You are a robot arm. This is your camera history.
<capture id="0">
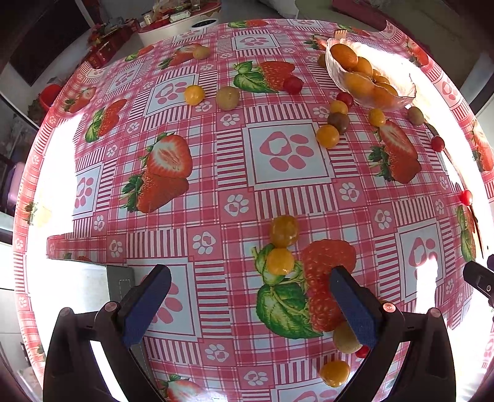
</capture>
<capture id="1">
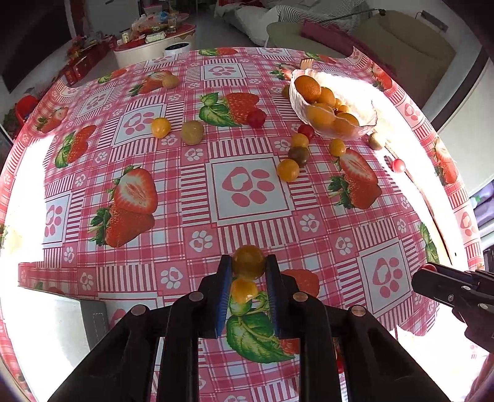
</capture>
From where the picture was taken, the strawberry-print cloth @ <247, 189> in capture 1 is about 17.9 centimeters away.
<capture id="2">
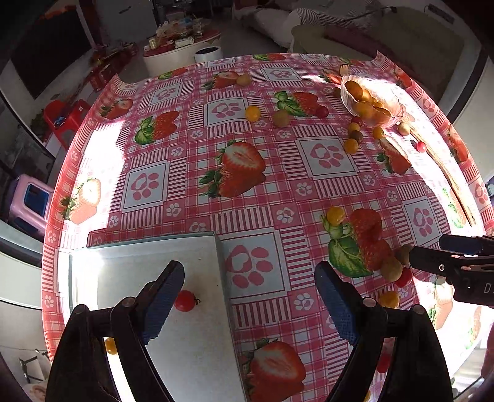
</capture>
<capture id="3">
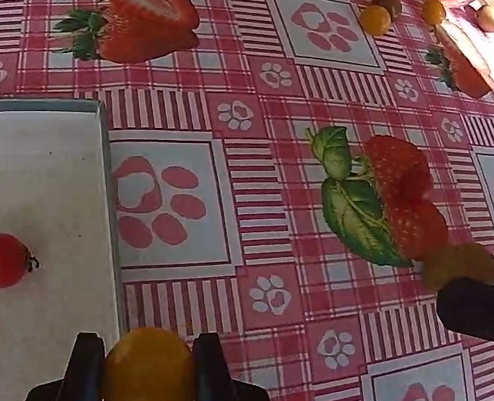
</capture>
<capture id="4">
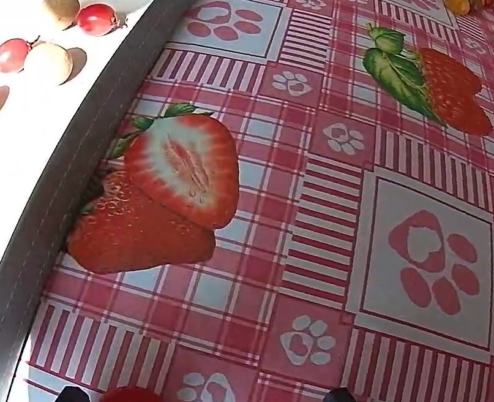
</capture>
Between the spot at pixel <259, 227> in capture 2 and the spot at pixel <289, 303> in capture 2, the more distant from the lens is the spot at pixel <259, 227> in capture 2.
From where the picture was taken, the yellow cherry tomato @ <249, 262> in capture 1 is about 11.4 centimeters away.
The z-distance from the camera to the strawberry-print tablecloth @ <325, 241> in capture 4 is 14.6 centimeters.
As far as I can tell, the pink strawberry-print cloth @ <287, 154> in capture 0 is 16.4 centimeters from the camera.
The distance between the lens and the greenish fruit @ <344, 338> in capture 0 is 10.3 centimeters.
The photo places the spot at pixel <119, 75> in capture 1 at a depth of 26.7 centimeters.
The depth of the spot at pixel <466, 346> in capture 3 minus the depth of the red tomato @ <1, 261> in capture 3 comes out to 7.9 centimeters.
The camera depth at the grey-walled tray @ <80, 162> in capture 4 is 13.5 centimeters.
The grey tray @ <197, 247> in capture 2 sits 19.3 centimeters from the camera.
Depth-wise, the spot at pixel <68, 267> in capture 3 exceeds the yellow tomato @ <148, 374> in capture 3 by 7.5 centimeters.
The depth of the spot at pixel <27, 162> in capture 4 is 15.1 centimeters.
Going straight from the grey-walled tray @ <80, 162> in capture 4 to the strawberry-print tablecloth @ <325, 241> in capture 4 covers 10.0 centimeters.
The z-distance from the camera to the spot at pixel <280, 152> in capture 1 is 20.1 centimeters.
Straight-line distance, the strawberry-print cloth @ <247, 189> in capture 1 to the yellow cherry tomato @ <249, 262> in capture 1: 8.3 centimeters.
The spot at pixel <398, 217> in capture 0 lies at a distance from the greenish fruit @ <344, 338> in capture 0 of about 11.7 centimeters.
